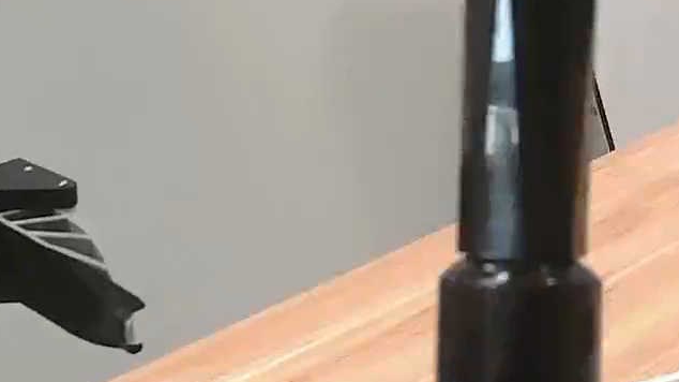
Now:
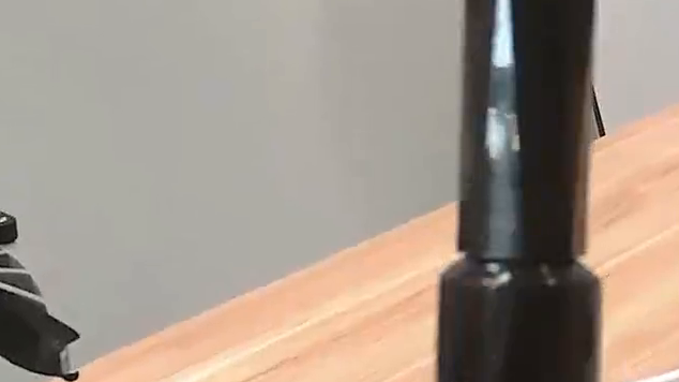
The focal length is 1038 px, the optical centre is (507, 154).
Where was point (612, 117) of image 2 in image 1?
[621, 132]
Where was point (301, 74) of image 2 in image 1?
[313, 95]
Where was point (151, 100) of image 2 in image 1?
[165, 123]
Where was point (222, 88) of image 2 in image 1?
[235, 110]
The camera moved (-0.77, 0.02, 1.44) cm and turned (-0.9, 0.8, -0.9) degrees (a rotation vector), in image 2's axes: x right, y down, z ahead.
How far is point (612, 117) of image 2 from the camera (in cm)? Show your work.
Match in image 1: (621, 132)
Lens distortion: small
Corrected for the turn = (621, 132) rotated by (0.9, -0.8, 0.9) degrees = (607, 117)
Disparity in x = 607 - 612 = -5 px, too small to triangulate
Estimated depth ~ 236.0 cm
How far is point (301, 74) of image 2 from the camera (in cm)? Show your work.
Match in image 1: (313, 95)
Lens distortion: small
Corrected for the turn = (313, 95) rotated by (0.9, -0.8, 0.9) degrees = (299, 75)
Disparity in x = 299 - 301 = -2 px, too small to triangulate
Estimated depth ~ 218.9 cm
